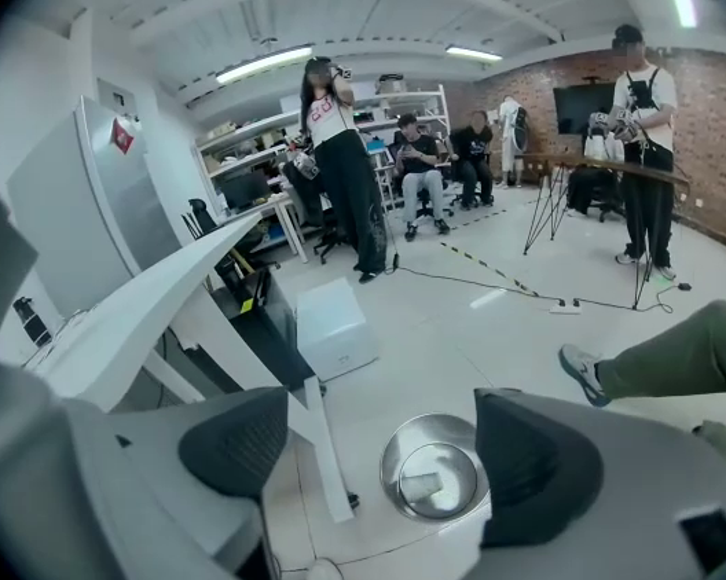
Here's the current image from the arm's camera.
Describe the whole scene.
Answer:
A gripper is held above a round metal container on the white floor of a workshop or office. Several people are standing or sitting further back, near shelves packed with items and a brick wall. A white table is on the left, and cables and striped tape run across the floor.
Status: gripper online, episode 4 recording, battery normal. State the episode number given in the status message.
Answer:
The status message gives episode 4.
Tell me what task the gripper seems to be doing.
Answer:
Dropping something into a metal bin
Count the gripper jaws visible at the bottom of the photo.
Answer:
Two jaws
How much distance separates the camera from the table leg at (329, 465), in cm?
Answer:
54.6 centimeters
